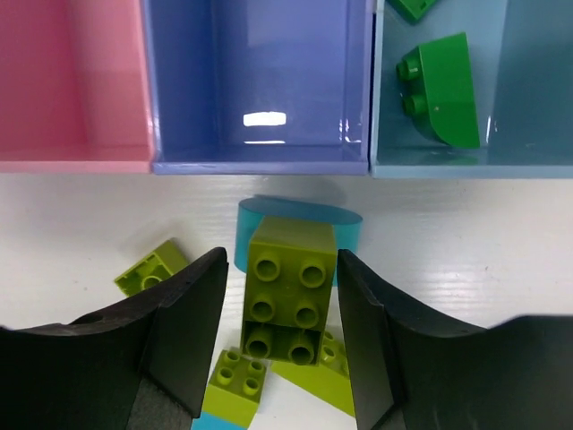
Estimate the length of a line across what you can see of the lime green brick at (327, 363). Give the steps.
True size ≈ 3.3 cm
Endpoints: (311, 393), (340, 342)
Apparent size = √((340 - 311)² + (393 - 342)²) = 59 px
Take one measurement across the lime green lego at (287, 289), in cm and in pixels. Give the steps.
True size ≈ 3.0 cm
Endpoints: (246, 284), (329, 296)
Apparent size = √((329 - 246)² + (296 - 284)²) = 84 px
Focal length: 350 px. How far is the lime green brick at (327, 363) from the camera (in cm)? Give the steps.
Depth = focal length · true size / apparent size = 350 · 3.3 / 59 = 19.6 cm
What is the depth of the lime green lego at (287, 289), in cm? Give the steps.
Depth = focal length · true size / apparent size = 350 · 3.0 / 84 = 12.5 cm
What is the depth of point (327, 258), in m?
0.123
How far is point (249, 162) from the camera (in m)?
0.118
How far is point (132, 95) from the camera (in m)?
0.187
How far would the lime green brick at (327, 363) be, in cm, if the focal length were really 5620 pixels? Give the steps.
Depth = focal length · true size / apparent size = 5620 · 3.3 / 59 = 314.3 cm
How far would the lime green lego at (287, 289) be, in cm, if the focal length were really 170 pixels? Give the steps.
Depth = focal length · true size / apparent size = 170 · 3.0 / 84 = 6.1 cm
